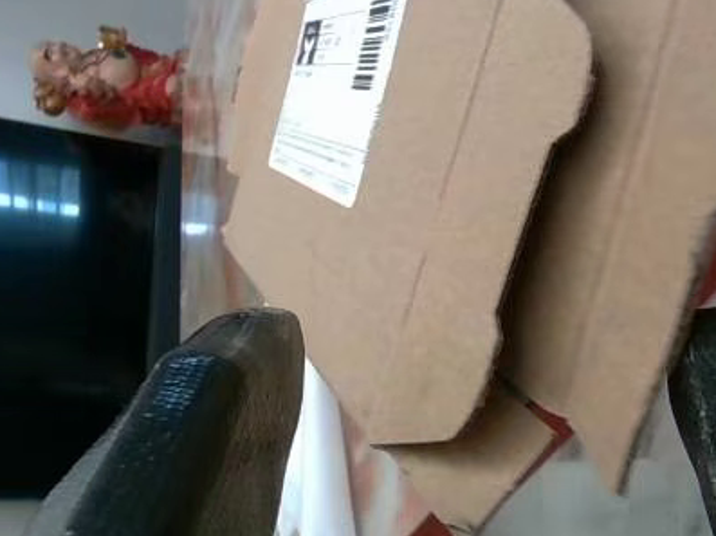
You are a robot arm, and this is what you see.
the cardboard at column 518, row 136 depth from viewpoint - 12 centimetres.
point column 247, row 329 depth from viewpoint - 9 centimetres.
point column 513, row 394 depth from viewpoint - 12 centimetres.
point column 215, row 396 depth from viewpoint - 7 centimetres.
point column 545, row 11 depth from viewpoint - 12 centimetres.
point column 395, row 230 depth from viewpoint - 16 centimetres.
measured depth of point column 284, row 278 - 23 centimetres.
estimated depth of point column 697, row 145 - 9 centimetres.
